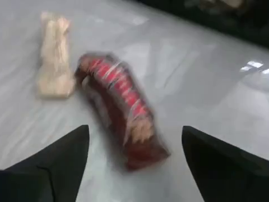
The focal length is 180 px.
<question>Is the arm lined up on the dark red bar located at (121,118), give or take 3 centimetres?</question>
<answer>Yes</answer>
